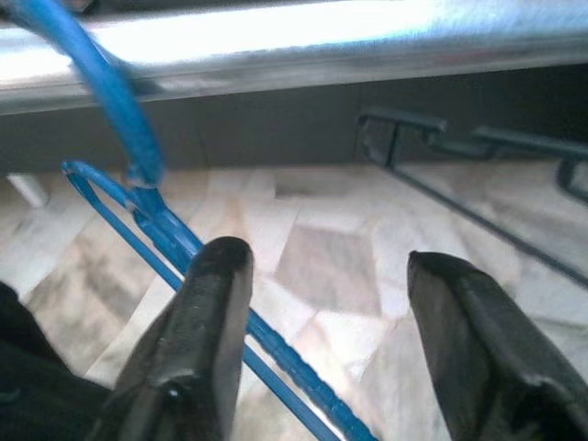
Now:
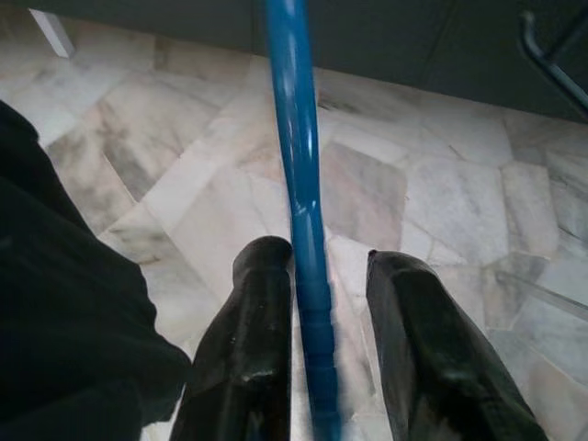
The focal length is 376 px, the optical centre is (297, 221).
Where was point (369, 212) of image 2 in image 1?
[344, 281]
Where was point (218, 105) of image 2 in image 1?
[186, 217]
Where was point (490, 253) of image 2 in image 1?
hidden
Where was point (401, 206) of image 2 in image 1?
[372, 268]
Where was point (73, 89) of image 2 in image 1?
[50, 233]
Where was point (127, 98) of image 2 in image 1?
[102, 230]
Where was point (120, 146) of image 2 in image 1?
[101, 275]
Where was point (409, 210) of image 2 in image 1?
[380, 270]
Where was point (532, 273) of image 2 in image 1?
hidden
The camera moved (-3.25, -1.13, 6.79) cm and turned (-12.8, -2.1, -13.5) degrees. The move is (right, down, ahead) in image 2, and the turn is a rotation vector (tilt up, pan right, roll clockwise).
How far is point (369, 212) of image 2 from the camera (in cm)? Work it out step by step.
Match in image 1: (344, 281)
Lens distortion: small
With the camera's turn undone = (344, 281) rotated by (12.8, 2.1, 13.5) degrees = (352, 208)
Disparity in x = 352 − 369 = -17 px
Pixels from centre = 352 − 297 = 55 px
Depth = (focal length × move right − pixels from centre × move ahead) / disparity = (376 × (-3.25) − 55 × 6.79) / (-17) = (-1222 − 373.45) / (-17) = -1595.45 / (-17) = 93.9 cm
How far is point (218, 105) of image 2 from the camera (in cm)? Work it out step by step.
Match in image 1: (186, 217)
Lens distortion: small
With the camera's turn undone = (186, 217) rotated by (12.8, 2.1, 13.5) degrees = (211, 107)
Disparity in x = 211 − 218 = -7 px, too small to triangulate
Depth by eye ≈ 104.8 cm
